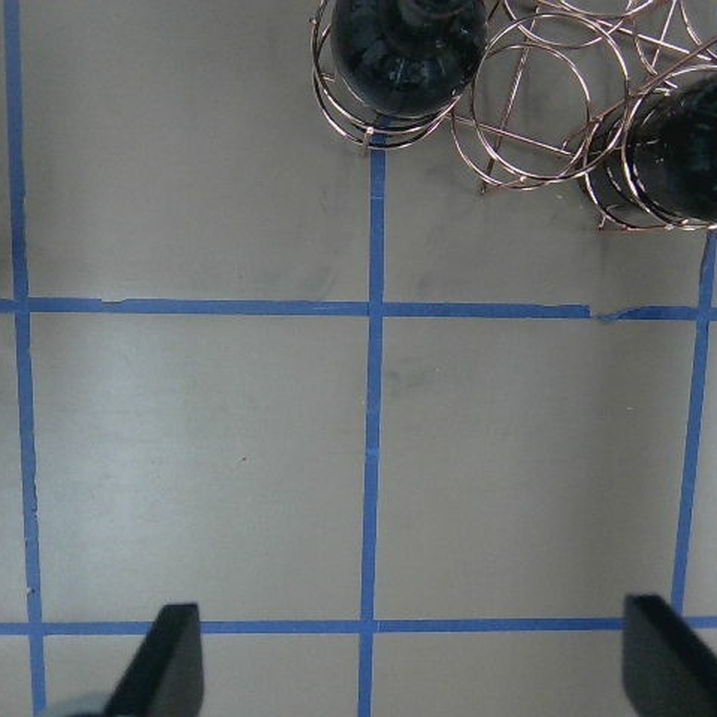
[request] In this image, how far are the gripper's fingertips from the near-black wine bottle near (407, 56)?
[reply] 0.229 m
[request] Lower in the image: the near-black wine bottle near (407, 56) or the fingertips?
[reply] the fingertips
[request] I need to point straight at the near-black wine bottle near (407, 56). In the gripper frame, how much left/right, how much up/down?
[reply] 0.009 m right; 0.174 m up
